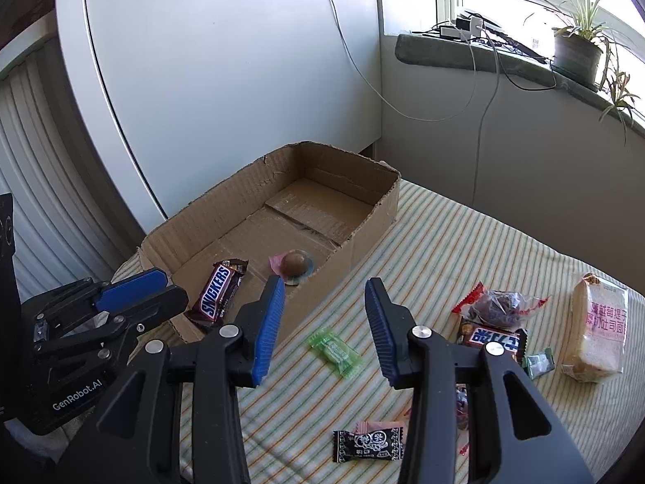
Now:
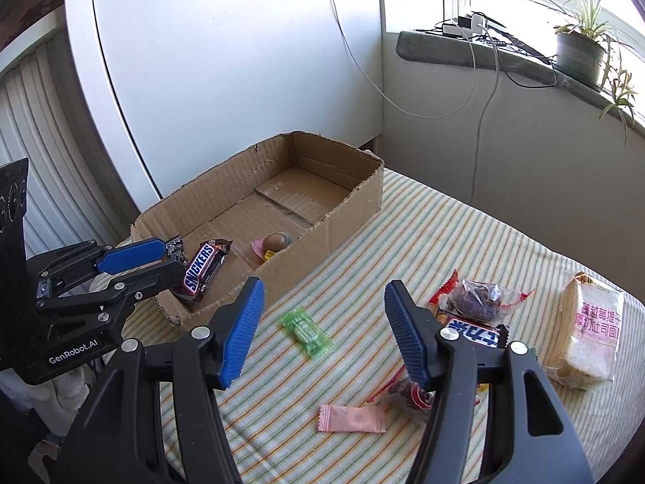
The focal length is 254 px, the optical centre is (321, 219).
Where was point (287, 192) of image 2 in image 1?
[299, 205]
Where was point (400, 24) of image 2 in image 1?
[397, 27]
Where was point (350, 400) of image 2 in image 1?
[385, 415]
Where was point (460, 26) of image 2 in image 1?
[459, 28]
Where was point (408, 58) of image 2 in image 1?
[407, 61]
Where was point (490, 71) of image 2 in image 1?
[490, 74]
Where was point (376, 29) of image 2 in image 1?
[375, 31]
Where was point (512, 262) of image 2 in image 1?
[525, 267]
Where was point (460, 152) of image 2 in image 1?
[461, 155]
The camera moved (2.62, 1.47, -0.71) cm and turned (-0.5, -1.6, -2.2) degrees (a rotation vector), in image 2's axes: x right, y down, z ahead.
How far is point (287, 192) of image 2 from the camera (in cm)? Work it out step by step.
Same point in image 1: (299, 205)
Lens distortion: small
Corrected for the turn = (299, 205) rotated by (0.5, 1.6, 2.2) degrees = (307, 202)
Shift in x = 307 - 287 = 20 px
Pixels from centre = 307 - 321 = -14 px
Depth = (focal length · move right - pixels from centre · move ahead) / shift = (254 · 2.62 - (-14) · (-0.71)) / 20 = (665.48 - 9.94) / 20 = 655.54 / 20 = 32.8 cm
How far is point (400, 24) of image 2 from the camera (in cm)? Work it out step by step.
Same point in image 1: (397, 27)
Lens distortion: too large to triangulate
Depth ≈ 54.3 cm
